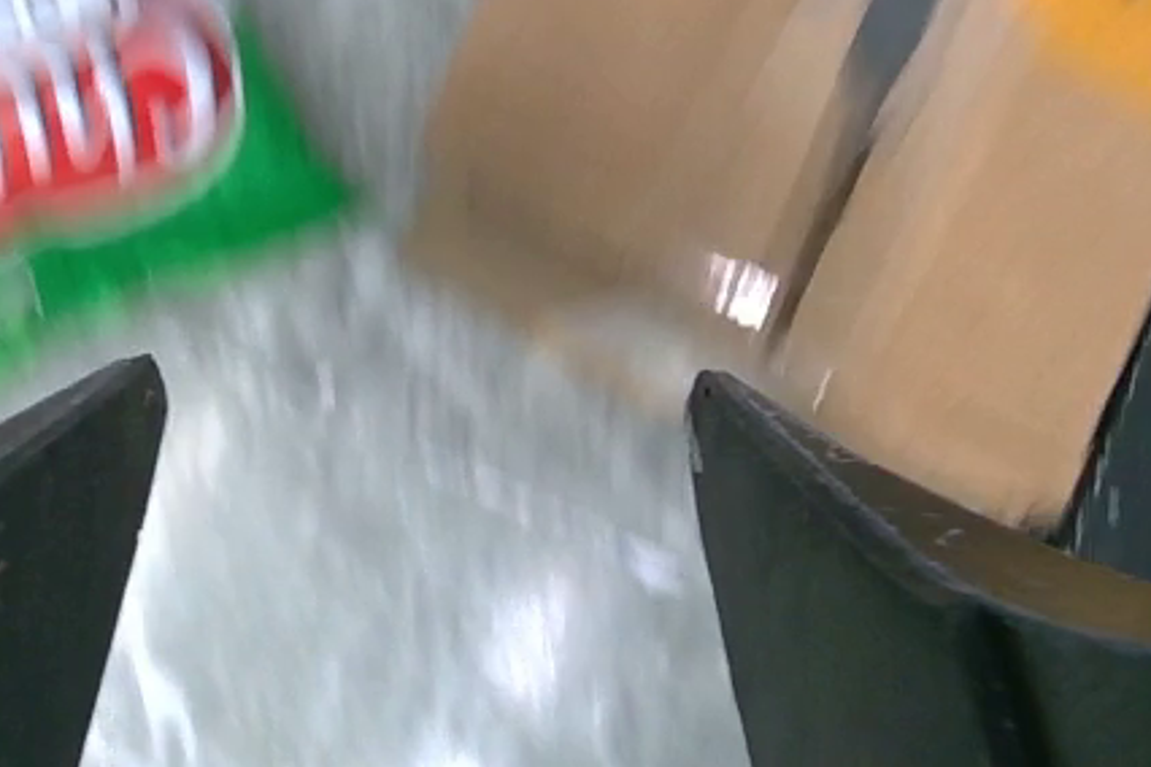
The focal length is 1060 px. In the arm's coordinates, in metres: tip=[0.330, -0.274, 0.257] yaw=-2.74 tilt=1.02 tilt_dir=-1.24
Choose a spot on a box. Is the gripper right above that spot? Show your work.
Box: at (982, 293)
Going straight down, the gripper lands at: (373, 398)
Error right in the image ≈ 0.126 m
Error up in the image ≈ 0.024 m
Image right, in the arm's axes = (cos(yaw), sin(yaw)) = (cos(-2.74), sin(-2.74)) = (-0.920, -0.391)
Image up, in the arm's axes = (-sin(yaw), cos(yaw)) = (0.391, -0.920)
Move = error right * image right + error up * image up = 0.126 * (-0.920, -0.391) + 0.024 * (0.391, -0.920) = (-0.107, -0.071) m
Goal = tip + move = (0.330, -0.274) + (-0.107, -0.071) = (0.223, -0.345) m
Length of the move = sqrt((-0.107)^2 + (-0.071)^2) = 0.128 m
Lined up (within 0.02 m)? 0.128 >= 0.02, so no
